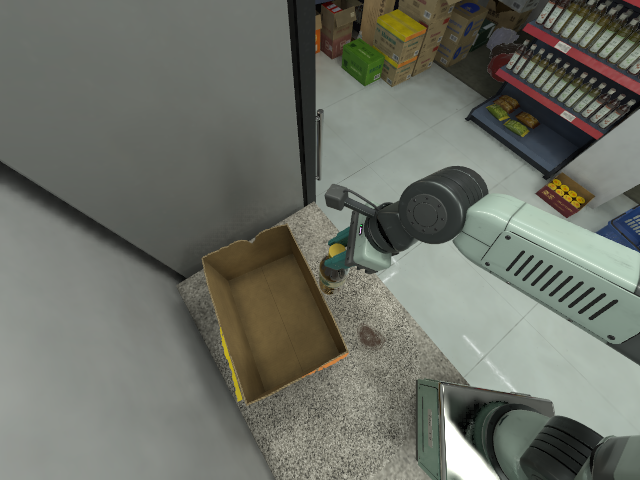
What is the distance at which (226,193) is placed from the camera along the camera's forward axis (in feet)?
2.569

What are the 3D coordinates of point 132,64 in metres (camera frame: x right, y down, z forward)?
(-0.304, -0.285, 0.421)

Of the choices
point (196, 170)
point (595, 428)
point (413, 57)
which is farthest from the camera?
point (413, 57)

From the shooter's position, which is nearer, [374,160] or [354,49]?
[374,160]

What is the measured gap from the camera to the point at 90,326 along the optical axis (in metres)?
0.428

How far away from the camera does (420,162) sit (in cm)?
234.8

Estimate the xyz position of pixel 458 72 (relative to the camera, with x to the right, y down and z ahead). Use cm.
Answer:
(154.3, -186.6, 289.2)

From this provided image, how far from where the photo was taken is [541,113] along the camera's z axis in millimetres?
2371

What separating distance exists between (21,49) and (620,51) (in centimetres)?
276.1

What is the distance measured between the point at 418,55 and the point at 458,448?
3.211m

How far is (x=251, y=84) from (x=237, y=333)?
2.168ft

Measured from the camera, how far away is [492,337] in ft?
5.681

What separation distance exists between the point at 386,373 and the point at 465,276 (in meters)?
1.383

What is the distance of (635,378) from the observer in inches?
64.59

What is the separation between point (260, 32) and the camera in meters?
0.501

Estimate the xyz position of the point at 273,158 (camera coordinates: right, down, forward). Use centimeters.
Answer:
(-14.2, -24.9, 79.2)

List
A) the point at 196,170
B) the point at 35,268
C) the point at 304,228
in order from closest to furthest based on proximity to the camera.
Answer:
the point at 35,268
the point at 196,170
the point at 304,228

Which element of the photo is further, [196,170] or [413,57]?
[413,57]

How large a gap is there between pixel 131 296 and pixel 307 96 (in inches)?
26.06

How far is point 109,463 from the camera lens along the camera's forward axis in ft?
1.039

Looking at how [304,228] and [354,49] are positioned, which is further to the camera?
[354,49]

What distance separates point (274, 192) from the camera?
0.930 m

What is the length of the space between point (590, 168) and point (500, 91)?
3.554 feet
